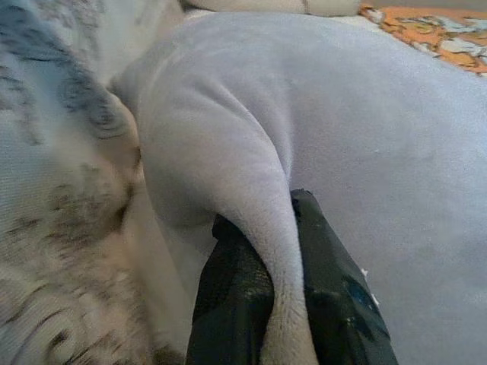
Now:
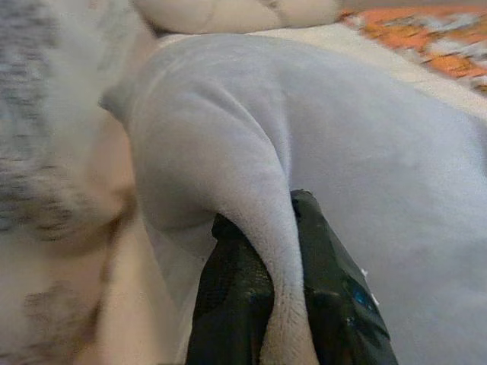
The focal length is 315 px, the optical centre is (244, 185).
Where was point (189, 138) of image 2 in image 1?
moved
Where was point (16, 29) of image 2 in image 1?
out of view
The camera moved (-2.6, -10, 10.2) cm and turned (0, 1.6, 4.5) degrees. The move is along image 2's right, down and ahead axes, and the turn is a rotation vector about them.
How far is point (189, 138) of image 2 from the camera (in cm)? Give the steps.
Same point in image 1: it moved, so can't triangulate
Estimated depth ≈ 9.3 cm
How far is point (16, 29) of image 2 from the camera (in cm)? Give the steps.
Same point in image 1: out of view, so can't triangulate
Estimated depth ≈ 29.4 cm
